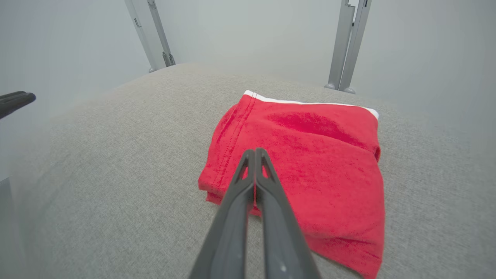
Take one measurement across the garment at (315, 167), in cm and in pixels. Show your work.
Real span ≈ 15.7 cm
Opposite edges: (220, 120), (383, 201)
Span in the image = √((383 - 220)² + (201 - 120)²) = 182 px
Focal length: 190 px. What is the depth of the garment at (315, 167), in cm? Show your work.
Distance = focal length · real span / span in the image = 190 · 15.7 / 182 = 16.4 cm
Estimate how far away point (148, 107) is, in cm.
35.8
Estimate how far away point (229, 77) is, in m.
0.430
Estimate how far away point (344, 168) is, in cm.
15.0
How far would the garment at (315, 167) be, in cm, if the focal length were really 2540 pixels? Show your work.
Distance = focal length · real span / span in the image = 2540 · 15.7 / 182 = 219.1 cm
